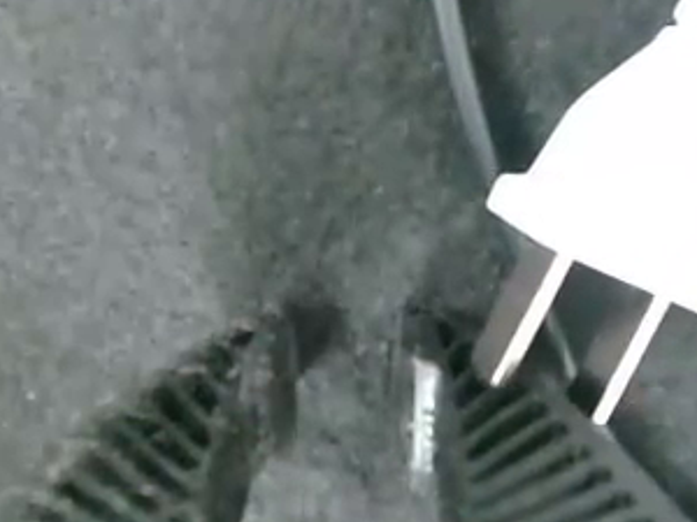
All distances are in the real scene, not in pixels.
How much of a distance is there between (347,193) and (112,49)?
1.16 inches

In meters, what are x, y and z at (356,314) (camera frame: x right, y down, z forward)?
(0.001, 0.006, 0.122)

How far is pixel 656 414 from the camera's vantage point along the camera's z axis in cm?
12.4

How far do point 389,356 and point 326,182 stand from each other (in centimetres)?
2.3

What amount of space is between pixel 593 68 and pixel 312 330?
0.04m

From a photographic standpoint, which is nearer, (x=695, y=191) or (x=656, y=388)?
(x=695, y=191)

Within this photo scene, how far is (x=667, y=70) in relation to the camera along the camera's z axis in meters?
0.10

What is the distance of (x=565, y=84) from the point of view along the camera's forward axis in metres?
0.11

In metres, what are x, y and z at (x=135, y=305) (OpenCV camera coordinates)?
(-0.025, 0.005, 0.123)

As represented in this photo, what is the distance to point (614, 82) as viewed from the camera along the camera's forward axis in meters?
0.11

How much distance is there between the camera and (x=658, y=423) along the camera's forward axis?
12.4 cm

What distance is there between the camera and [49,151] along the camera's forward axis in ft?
0.38

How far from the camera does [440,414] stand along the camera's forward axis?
0.11 metres

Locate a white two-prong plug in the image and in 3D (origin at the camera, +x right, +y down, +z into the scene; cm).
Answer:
(660, 175), at (3.0, -0.8, 10.2)

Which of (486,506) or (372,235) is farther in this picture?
(372,235)

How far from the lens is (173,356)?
0.412ft

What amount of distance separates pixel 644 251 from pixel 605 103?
1.6 centimetres
